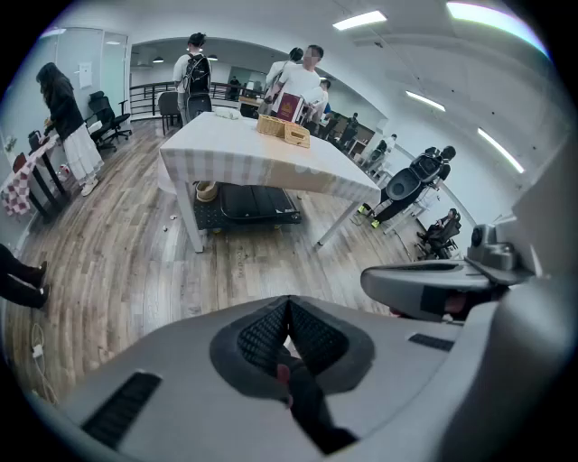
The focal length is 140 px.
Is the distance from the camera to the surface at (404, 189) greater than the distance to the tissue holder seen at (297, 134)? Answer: yes
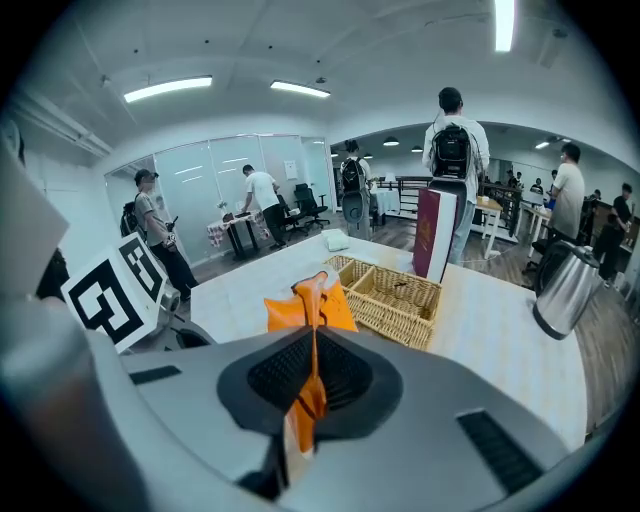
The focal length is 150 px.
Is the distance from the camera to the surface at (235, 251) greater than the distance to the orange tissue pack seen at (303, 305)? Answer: yes
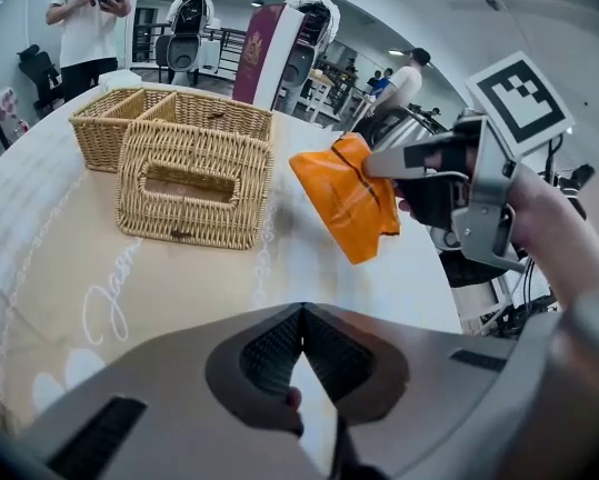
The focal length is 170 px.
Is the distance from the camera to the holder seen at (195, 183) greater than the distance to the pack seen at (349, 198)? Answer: yes
